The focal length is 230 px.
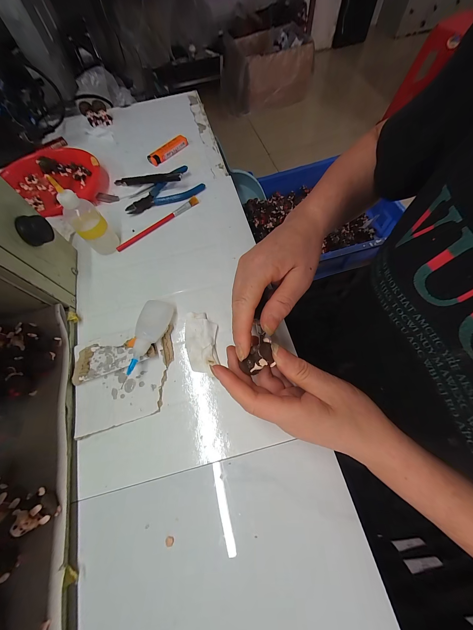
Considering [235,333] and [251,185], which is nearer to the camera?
[235,333]

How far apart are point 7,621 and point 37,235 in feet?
1.102

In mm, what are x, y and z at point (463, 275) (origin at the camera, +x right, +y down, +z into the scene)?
(150, -26, 153)

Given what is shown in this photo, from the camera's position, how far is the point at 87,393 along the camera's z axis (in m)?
0.258

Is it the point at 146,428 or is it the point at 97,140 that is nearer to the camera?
the point at 146,428

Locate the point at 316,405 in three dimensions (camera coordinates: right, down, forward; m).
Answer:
(0.063, 0.072, 0.184)

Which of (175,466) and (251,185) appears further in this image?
(251,185)

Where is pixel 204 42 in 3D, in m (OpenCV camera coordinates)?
(-0.199, -1.716, 1.457)

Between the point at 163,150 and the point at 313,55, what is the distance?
5.705ft

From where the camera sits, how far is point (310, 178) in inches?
33.04

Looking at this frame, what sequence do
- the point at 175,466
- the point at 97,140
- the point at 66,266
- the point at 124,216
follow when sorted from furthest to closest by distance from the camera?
1. the point at 97,140
2. the point at 124,216
3. the point at 66,266
4. the point at 175,466

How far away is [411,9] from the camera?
1632mm

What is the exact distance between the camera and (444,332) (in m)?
0.168

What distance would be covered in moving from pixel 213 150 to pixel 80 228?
0.922ft

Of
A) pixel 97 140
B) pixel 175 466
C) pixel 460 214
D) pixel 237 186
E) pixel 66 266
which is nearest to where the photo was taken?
pixel 460 214

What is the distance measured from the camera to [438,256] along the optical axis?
0.537 ft

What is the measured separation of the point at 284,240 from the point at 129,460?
0.870 feet

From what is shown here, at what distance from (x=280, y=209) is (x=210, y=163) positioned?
0.382 metres

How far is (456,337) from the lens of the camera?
6.35 inches

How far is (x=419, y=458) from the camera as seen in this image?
0.178m

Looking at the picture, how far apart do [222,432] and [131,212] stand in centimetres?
34.0

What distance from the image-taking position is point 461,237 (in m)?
0.153

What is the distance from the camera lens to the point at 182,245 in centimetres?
33.8
